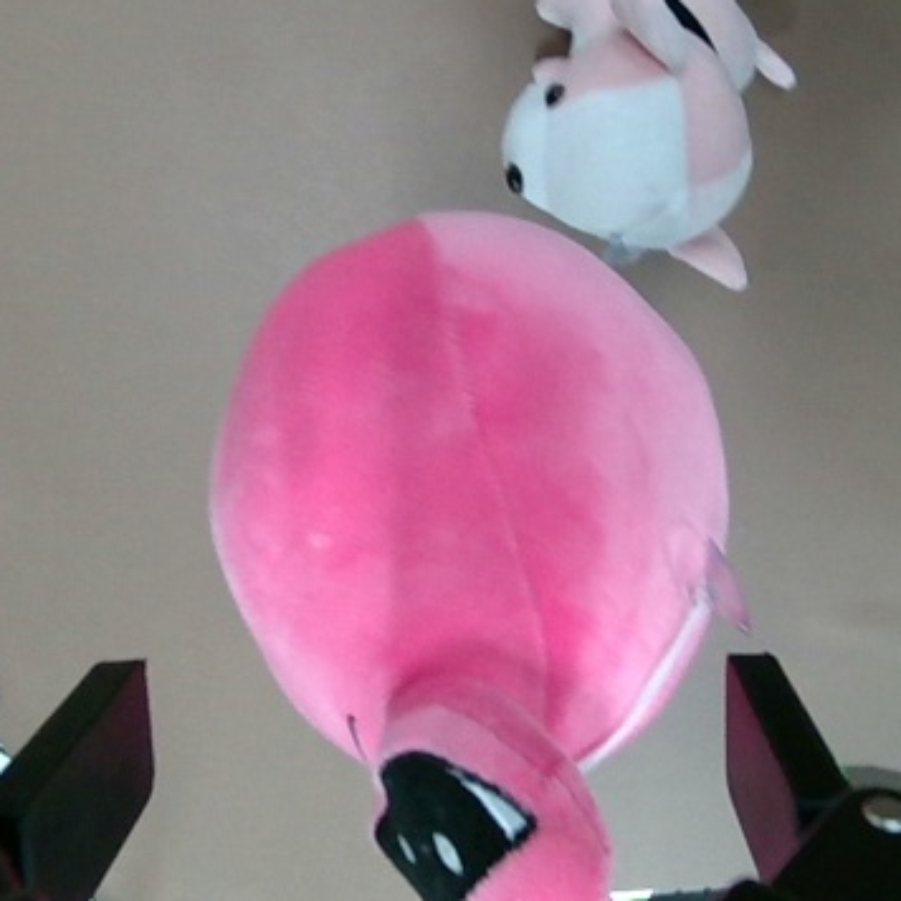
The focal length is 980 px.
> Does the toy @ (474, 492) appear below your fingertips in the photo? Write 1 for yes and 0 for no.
0.
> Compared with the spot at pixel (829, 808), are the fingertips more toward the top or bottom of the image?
Top.
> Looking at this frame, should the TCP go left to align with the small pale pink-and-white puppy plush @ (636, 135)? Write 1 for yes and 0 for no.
0
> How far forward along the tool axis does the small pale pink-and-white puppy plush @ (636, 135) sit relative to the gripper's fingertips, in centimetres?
Approx. 28.6 cm.
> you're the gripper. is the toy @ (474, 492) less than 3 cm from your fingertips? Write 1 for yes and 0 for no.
0
